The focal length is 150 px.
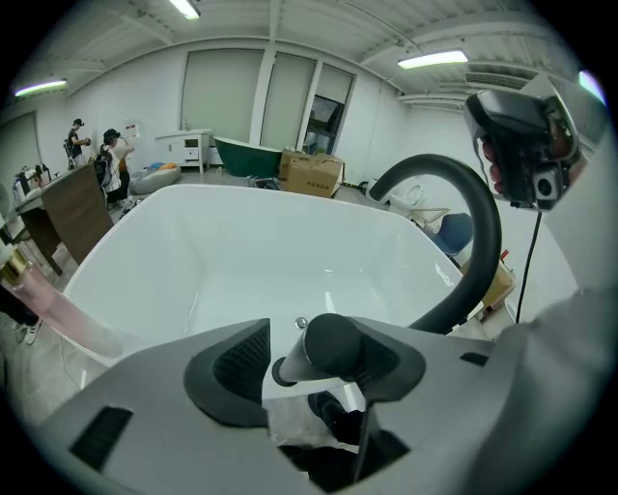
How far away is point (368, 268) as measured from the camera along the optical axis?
106.2 cm

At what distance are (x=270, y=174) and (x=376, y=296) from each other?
2.705m

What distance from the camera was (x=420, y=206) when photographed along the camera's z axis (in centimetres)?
238.7

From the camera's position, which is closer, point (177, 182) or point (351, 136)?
point (177, 182)

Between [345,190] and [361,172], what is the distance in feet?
2.669

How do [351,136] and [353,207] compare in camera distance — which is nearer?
[353,207]

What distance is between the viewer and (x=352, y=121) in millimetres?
2484

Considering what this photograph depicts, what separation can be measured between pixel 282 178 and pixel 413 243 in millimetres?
2538

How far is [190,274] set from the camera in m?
0.640

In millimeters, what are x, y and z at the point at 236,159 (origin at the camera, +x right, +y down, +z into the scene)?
(-1184, -1545, 2131)

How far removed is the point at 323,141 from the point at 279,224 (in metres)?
3.273

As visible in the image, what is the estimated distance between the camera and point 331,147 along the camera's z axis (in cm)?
292.8

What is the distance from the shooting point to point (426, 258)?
714 millimetres

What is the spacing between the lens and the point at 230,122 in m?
2.160

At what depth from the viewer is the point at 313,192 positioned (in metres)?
2.289

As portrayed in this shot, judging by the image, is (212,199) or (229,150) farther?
(229,150)

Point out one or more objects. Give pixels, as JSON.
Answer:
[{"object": "black cylindrical shower-head handle", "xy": [329, 346]}]

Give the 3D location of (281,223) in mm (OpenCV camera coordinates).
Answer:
(-124, -132, 753)
